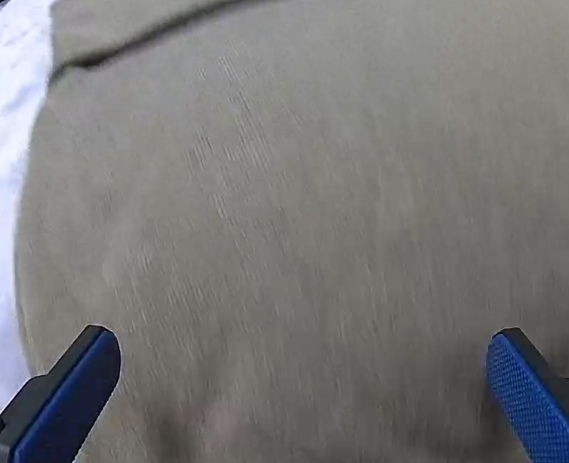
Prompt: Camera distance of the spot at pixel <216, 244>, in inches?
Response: 6.0 in

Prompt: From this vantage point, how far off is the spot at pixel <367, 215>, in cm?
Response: 14.3 cm

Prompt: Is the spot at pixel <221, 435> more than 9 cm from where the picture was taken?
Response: yes

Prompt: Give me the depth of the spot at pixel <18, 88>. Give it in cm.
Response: 29.8 cm

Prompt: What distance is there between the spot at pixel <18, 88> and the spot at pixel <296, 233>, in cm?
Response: 29.2 cm

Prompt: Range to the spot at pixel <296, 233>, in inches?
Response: 5.7 in

